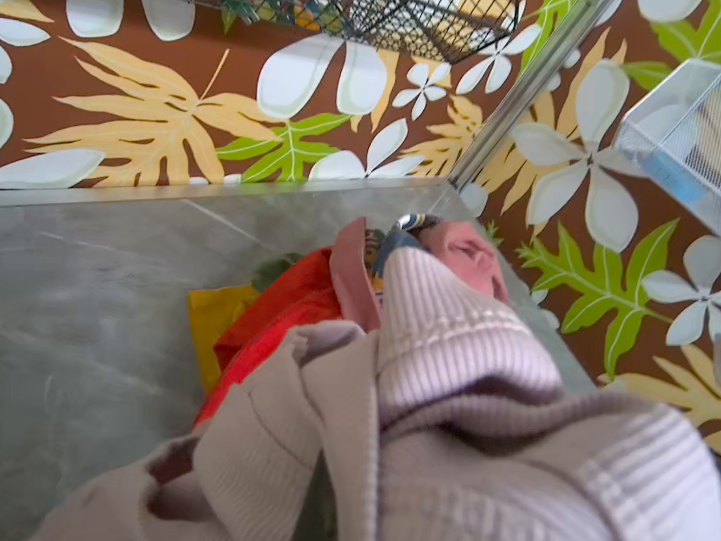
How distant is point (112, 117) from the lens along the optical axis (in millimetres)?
437

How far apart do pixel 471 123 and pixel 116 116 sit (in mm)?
559

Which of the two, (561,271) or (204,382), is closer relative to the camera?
(204,382)

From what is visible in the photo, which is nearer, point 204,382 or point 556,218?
point 204,382

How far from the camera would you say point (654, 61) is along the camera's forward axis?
0.588 m

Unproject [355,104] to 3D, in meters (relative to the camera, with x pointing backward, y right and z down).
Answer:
(-0.586, -0.006, -0.216)

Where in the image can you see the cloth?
[477,449]

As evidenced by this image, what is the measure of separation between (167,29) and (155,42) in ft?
0.056

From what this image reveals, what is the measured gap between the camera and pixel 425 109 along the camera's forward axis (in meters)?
0.665

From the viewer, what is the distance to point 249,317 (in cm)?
38.4

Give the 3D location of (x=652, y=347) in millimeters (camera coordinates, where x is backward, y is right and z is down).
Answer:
(-655, 424, 100)

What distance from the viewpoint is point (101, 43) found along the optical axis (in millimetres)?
375

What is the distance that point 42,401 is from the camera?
348mm

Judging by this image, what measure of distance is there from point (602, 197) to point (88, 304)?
69.1 centimetres

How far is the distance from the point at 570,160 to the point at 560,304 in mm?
226

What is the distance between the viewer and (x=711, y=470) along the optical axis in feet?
0.242

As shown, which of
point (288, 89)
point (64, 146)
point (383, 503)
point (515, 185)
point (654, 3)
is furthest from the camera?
point (515, 185)

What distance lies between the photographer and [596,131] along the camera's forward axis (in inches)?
26.08
